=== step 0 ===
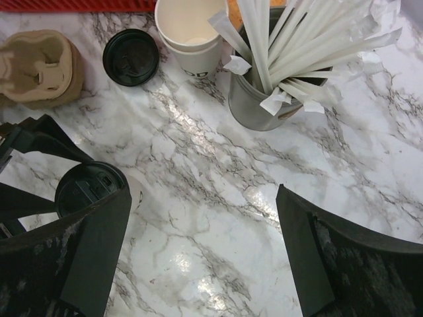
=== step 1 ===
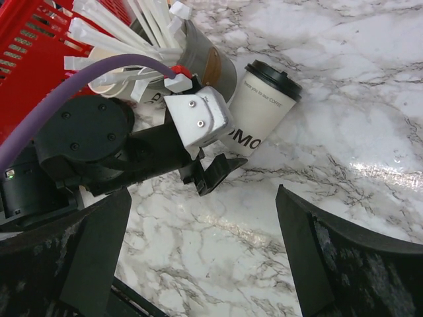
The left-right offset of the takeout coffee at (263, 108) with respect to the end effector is 7.3 centimetres to the right.
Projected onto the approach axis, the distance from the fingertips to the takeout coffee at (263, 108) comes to 18.7 centimetres.
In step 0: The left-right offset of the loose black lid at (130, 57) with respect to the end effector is 12.7 centimetres to the left.
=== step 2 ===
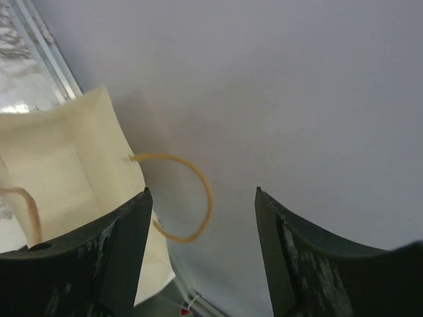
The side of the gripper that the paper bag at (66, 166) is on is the left.
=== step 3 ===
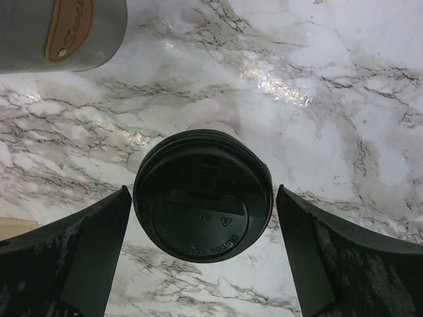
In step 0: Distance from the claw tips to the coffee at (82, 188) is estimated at 21.1 centimetres.
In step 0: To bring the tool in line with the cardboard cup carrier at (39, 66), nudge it left.
